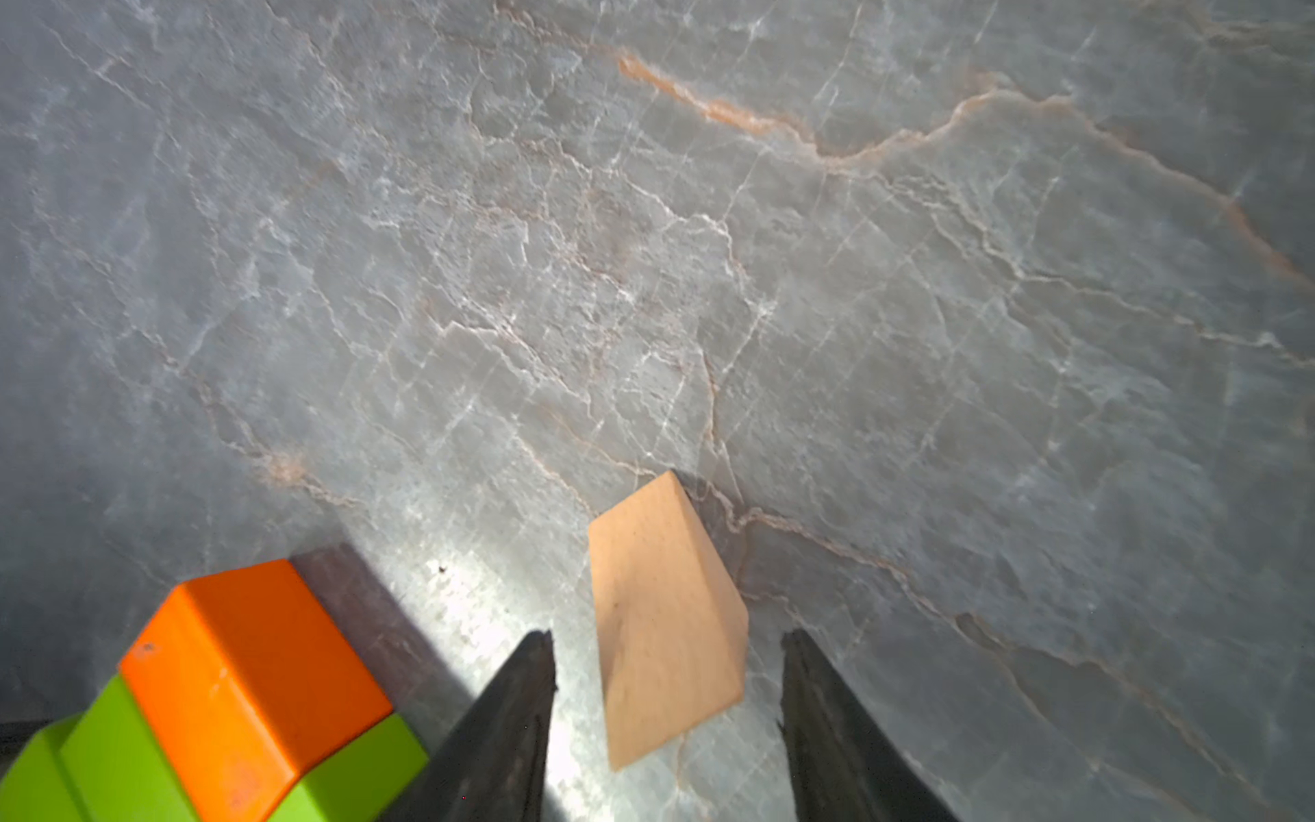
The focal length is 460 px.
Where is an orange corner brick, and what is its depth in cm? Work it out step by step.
Pixel: (248, 680)
Edges: (174, 589), (305, 773)
Size in the image = √((305 - 174)² + (773 - 589)²) = 226 px
Actual size ≈ 6.0 cm
Distance from the camera = focal length × actual size / size in the image = 460 × 6.0 / 226 = 12.2 cm
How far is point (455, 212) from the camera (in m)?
0.151
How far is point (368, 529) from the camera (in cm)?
14.7
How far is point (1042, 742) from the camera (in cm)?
10.3
